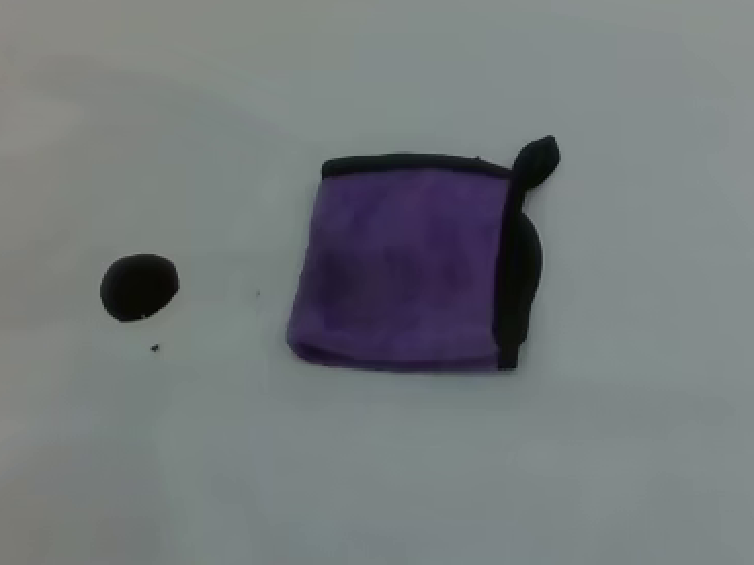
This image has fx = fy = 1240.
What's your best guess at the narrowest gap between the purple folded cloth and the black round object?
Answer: 6.1cm
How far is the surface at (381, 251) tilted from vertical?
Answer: 85 deg
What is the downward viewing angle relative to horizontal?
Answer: 52 deg
